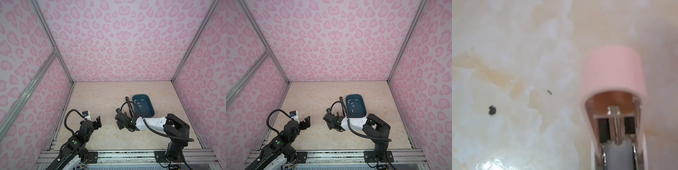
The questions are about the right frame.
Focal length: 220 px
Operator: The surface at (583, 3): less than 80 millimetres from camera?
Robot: no
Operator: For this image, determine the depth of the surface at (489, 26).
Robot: about 152 millimetres
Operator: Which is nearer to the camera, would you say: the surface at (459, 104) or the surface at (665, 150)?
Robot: the surface at (665, 150)
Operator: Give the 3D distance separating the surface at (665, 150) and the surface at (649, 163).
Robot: about 12 millimetres
